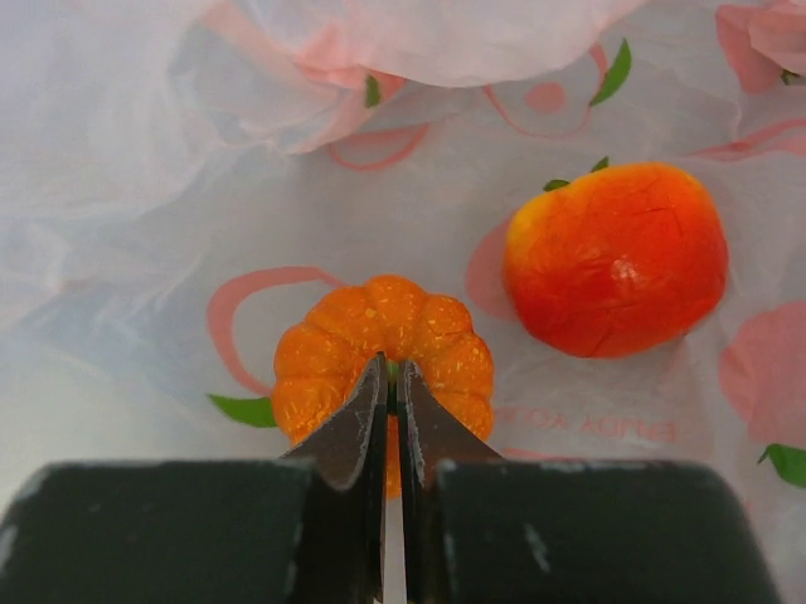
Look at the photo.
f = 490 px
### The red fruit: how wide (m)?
0.074 metres.

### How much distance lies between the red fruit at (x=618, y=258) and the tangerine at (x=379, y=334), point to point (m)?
0.080 metres.

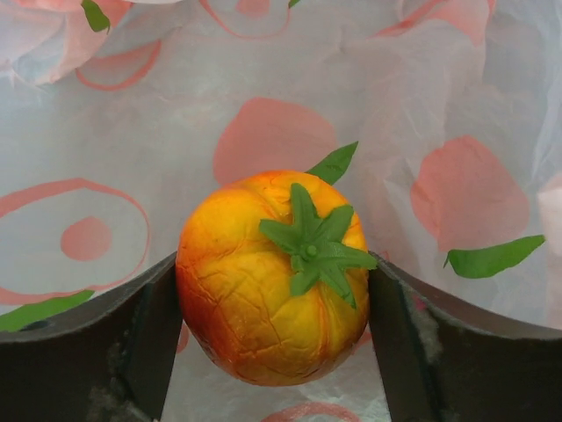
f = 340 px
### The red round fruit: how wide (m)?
0.068 metres.

